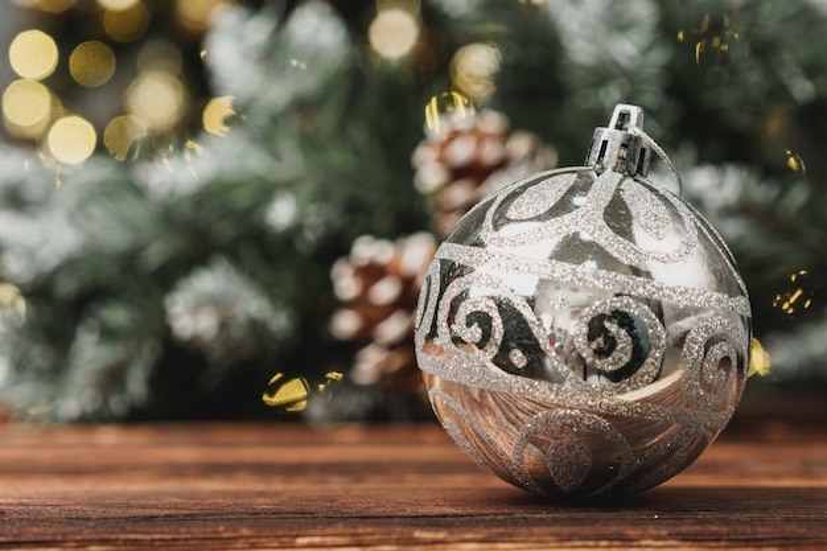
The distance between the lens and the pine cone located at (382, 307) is 55.4 cm.
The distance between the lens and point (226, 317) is 55.9 cm.
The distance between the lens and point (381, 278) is 55.3 cm.
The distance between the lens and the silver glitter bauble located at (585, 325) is 35.5 cm.
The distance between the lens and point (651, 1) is 54.3 cm.
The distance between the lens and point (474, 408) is 36.6 cm.
